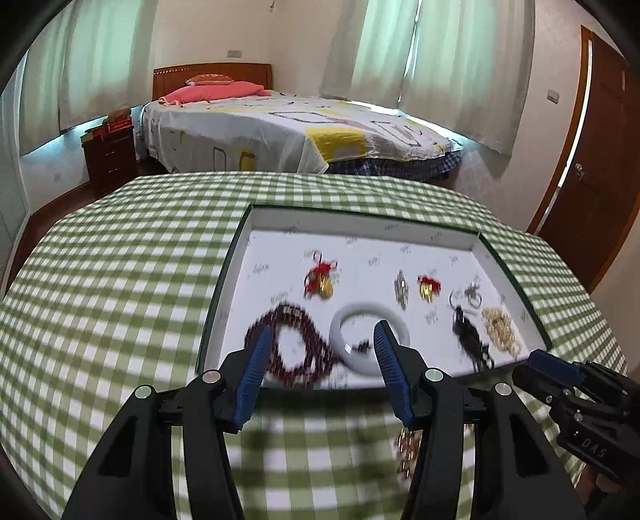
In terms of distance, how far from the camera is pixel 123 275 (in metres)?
0.208

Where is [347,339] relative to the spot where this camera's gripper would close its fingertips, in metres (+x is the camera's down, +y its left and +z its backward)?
(0.025, -0.020, -0.068)

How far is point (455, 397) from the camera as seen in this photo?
6.3 centimetres

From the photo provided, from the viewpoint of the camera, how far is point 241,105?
3.477 ft

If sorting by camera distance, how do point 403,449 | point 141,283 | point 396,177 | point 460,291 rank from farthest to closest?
point 396,177 → point 460,291 → point 141,283 → point 403,449

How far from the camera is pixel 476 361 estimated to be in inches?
7.44

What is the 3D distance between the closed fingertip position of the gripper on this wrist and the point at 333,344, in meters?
0.060

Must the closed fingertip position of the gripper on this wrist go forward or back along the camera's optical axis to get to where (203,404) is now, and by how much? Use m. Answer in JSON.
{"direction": "back", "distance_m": 0.070}

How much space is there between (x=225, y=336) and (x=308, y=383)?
3.04 inches

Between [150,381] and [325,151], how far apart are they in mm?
572

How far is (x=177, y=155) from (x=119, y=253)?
110.1cm

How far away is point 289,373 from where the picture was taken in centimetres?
16.4

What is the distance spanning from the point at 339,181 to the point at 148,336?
1.453ft

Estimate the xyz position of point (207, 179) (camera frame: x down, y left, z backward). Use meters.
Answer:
(-0.190, 0.247, -0.460)

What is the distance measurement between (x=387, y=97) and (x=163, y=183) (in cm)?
176.2

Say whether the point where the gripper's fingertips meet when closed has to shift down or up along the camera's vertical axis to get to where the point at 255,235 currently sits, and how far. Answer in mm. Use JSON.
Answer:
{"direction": "up", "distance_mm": 74}

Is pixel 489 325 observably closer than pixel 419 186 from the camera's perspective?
Yes

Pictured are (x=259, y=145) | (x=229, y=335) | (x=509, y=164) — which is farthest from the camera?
(x=509, y=164)

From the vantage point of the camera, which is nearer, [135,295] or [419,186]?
[135,295]

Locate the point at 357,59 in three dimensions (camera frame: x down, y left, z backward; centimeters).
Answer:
(-168.2, -27.5, -143.1)

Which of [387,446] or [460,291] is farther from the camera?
[460,291]

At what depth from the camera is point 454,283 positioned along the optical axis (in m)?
0.273

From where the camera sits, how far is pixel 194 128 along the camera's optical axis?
0.808m

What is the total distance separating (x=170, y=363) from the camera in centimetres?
15.6

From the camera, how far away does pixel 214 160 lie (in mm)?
779

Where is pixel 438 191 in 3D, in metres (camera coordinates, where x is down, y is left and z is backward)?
(-0.196, -0.294, -0.559)

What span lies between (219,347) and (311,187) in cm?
32.9
